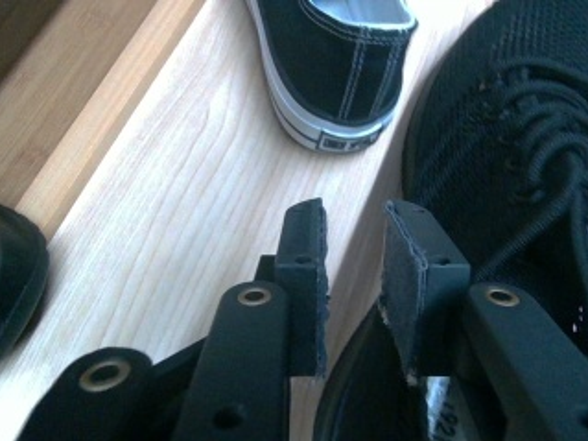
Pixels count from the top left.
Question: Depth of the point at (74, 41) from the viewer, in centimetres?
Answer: About 25.1 centimetres

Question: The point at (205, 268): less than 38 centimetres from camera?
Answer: Yes

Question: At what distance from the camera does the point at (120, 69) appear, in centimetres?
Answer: About 23.7 centimetres

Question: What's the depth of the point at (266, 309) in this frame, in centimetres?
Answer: About 7.1 centimetres

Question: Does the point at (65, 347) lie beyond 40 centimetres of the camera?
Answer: No

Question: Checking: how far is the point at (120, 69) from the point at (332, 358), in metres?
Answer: About 0.200 metres

